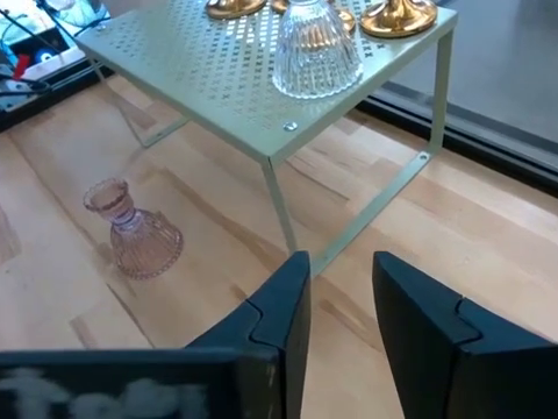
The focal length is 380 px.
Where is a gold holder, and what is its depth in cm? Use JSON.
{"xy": [399, 18], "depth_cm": 31.0}
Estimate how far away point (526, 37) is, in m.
2.127
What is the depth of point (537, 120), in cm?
168.7
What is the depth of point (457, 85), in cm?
192.9
